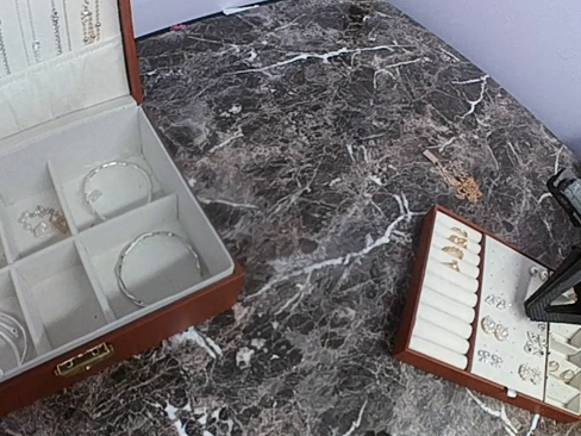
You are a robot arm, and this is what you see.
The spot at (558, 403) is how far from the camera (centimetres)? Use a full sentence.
From where the picture was taken, the spot at (558, 403) is about 29.4 cm away.
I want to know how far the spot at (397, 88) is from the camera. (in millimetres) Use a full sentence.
The distance between the lens and the spot at (397, 88) is 516 mm.
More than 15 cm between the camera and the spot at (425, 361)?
Yes.
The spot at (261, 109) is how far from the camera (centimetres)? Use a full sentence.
The camera sees the spot at (261, 109) at a depth of 43.0 cm.
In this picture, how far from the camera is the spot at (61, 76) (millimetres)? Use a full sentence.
Seen from the camera, the spot at (61, 76) lies at a depth of 272 mm.
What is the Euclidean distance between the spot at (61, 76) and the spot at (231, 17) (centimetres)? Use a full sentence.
Taking depth into account, the spot at (61, 76) and the spot at (231, 17) are 32.4 cm apart.
